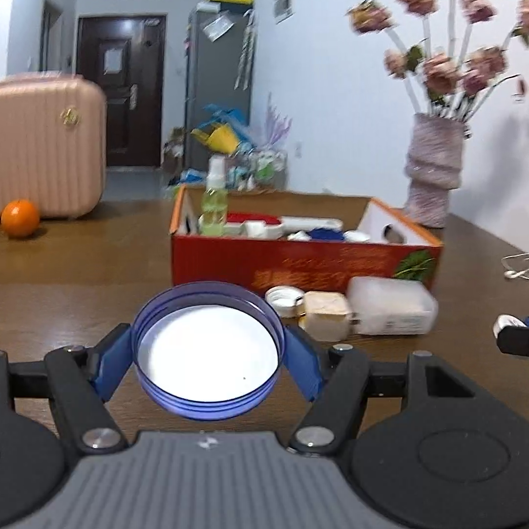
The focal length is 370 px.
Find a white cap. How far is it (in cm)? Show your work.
Location: (215, 180)
Edge pixels: (216, 155), (216, 188)
Apparent size = 188 - 155 = 33 px
Actual size ~ 4.3 cm
Distance from the camera = focal length * actual size / apparent size = 370 * 4.3 / 33 = 48.2 cm
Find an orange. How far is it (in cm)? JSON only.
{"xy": [20, 218], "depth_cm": 49.7}
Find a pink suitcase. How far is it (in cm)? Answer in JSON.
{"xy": [22, 137], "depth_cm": 52.1}
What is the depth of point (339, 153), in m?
1.535
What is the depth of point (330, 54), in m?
1.518
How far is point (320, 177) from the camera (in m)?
1.734
